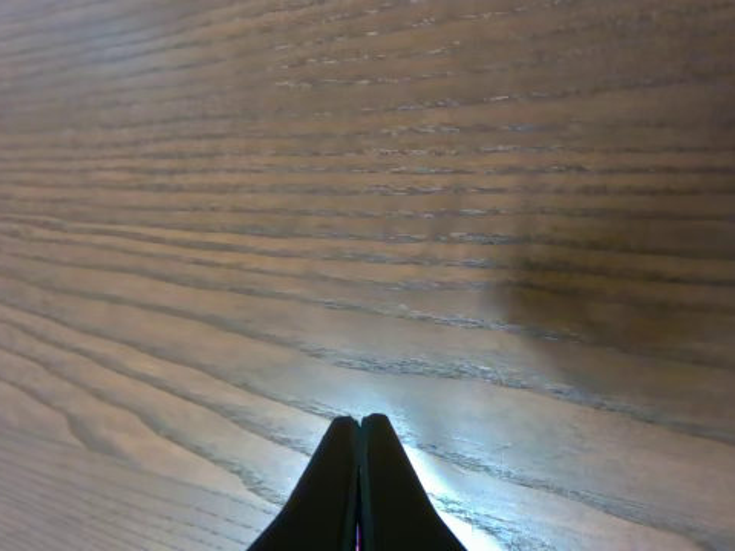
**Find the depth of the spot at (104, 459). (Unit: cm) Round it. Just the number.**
20

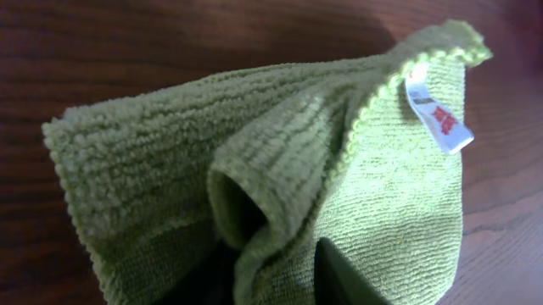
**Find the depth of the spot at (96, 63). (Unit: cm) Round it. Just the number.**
9

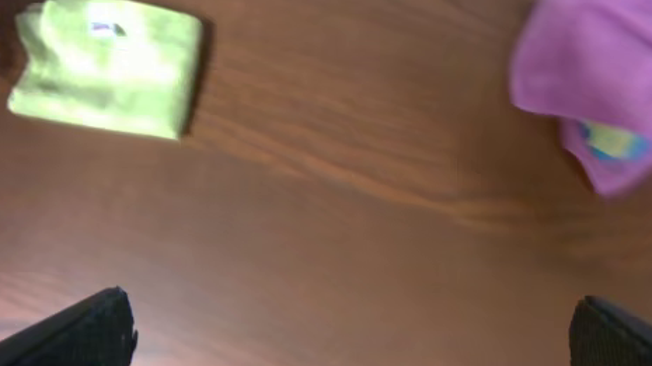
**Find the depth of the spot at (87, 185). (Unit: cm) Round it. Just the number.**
43

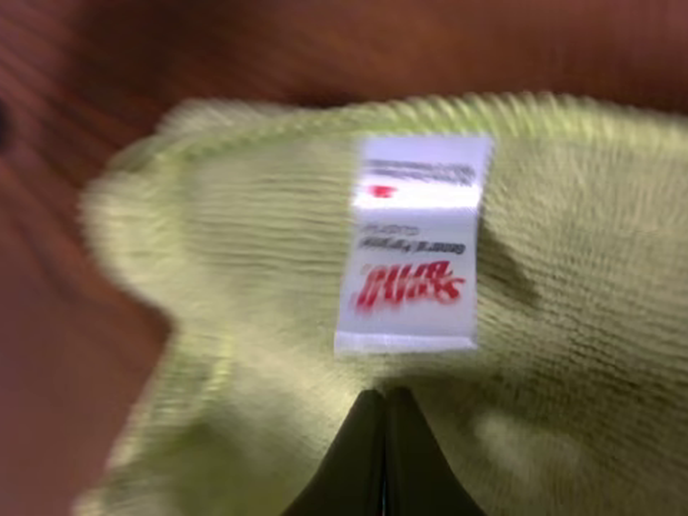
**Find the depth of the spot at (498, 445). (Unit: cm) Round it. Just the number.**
10

